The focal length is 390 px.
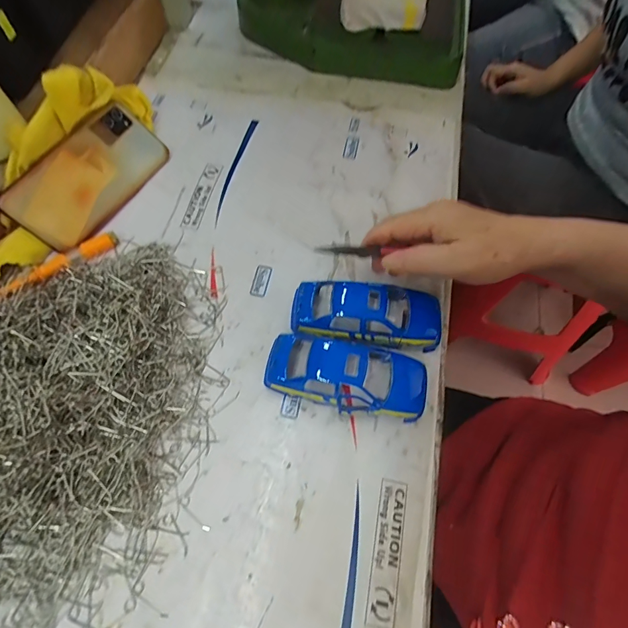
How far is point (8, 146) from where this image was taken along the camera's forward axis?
35.1 centimetres

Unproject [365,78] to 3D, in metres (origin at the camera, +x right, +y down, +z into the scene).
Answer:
(0.068, -0.313, 0.515)

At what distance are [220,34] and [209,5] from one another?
0.256 ft

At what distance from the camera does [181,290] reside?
0.364 m

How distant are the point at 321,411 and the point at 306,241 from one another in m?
0.169

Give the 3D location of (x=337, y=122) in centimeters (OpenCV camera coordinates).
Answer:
(2.9, -23.3, 47.0)

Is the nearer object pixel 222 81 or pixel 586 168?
pixel 222 81

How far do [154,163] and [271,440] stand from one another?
0.328m

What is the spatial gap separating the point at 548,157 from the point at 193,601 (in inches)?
27.76

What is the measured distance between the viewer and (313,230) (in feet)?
1.294

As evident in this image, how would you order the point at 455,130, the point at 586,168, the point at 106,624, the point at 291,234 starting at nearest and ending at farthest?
1. the point at 106,624
2. the point at 291,234
3. the point at 455,130
4. the point at 586,168

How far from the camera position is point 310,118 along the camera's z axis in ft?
1.552

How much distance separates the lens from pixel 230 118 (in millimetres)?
482

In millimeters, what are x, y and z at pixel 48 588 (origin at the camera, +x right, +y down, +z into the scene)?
(-180, 187, 263)

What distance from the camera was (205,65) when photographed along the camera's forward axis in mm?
524

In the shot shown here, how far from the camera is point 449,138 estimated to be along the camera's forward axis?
1.500ft

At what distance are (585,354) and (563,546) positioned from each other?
961 mm

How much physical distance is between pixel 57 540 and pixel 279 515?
0.157 m

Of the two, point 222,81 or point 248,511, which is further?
point 222,81

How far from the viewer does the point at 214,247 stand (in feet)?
1.287

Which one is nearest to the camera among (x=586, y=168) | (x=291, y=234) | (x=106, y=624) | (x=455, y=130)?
(x=106, y=624)

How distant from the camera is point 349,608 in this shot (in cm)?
26.1
